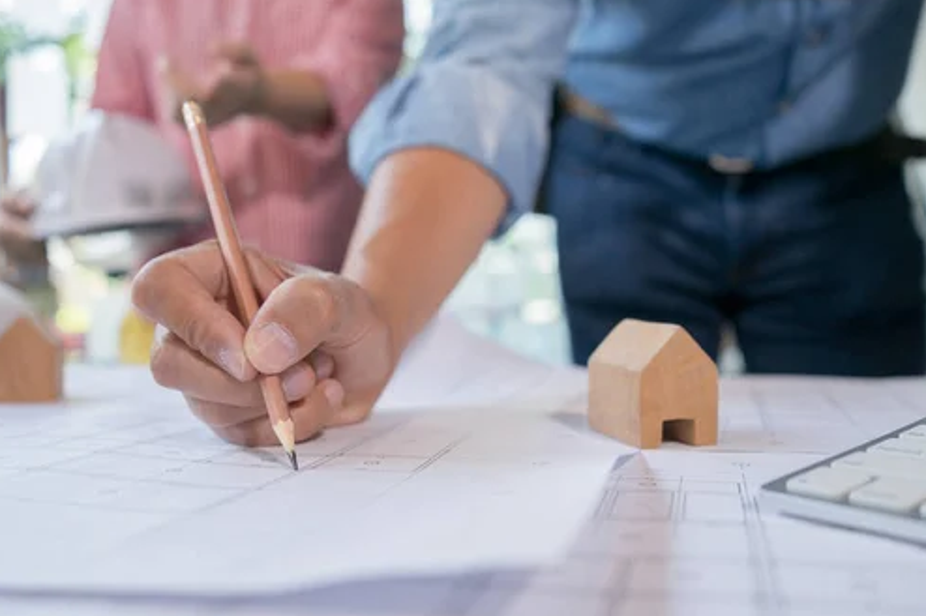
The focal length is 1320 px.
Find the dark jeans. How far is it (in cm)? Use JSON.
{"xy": [739, 255], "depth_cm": 124.8}
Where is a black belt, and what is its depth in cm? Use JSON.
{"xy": [733, 167], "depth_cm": 122.5}
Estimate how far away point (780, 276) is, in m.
1.253
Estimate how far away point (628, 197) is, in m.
1.262
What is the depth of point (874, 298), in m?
1.255
